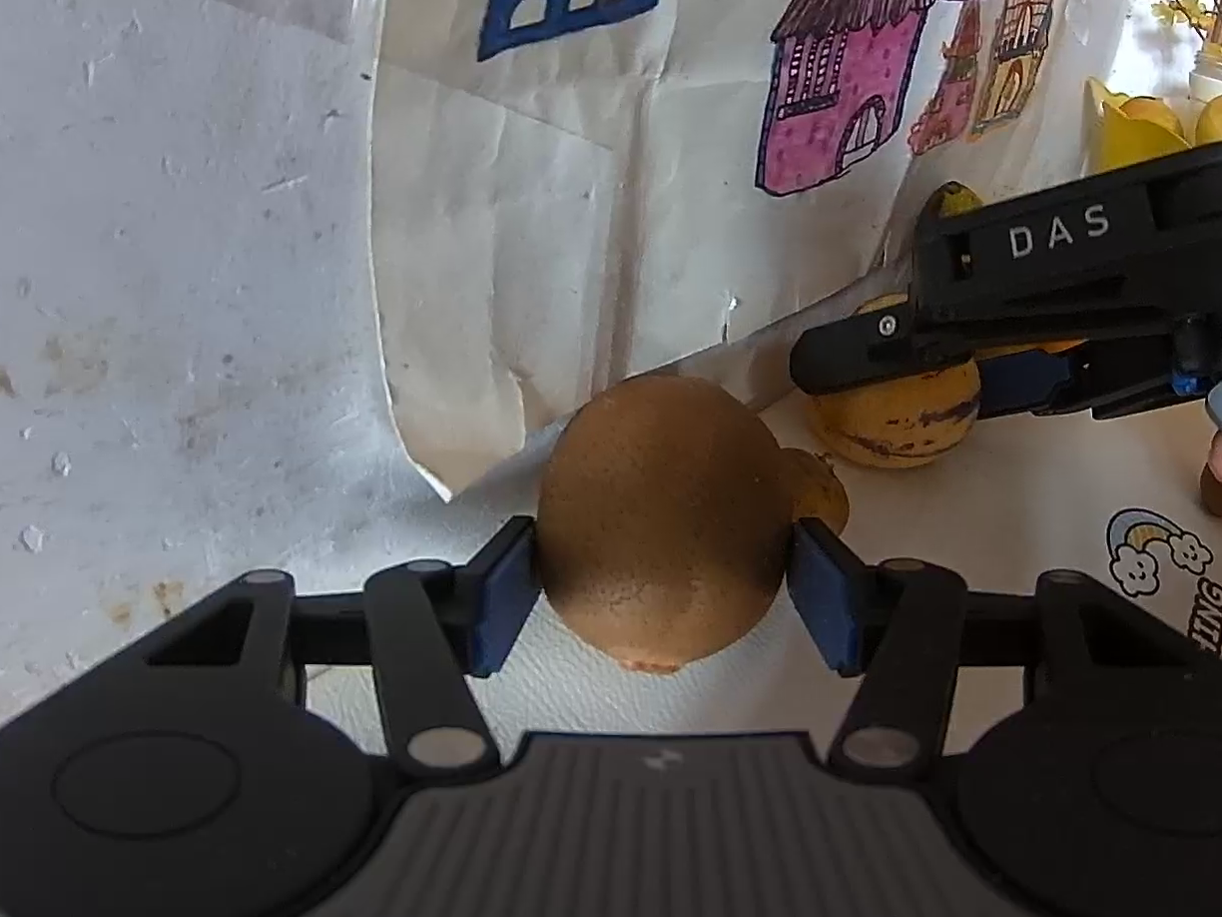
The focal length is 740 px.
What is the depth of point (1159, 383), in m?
0.168
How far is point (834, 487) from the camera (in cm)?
17.9
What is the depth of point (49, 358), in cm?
7.1
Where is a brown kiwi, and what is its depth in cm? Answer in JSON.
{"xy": [662, 524], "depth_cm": 12.9}
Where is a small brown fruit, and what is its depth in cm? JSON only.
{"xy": [822, 489], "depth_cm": 17.5}
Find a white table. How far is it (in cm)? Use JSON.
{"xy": [1005, 559], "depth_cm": 19.6}
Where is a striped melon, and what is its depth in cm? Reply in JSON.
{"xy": [897, 430], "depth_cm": 19.8}
